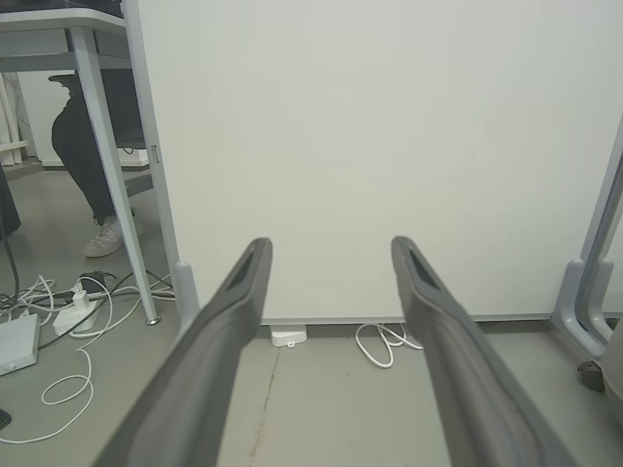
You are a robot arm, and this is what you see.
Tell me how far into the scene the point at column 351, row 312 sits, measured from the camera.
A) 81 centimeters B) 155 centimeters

A) 81 centimeters

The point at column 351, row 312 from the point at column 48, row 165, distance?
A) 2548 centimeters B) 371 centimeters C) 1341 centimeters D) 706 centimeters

B) 371 centimeters

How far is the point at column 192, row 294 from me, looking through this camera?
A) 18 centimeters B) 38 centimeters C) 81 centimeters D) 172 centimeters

C) 81 centimeters

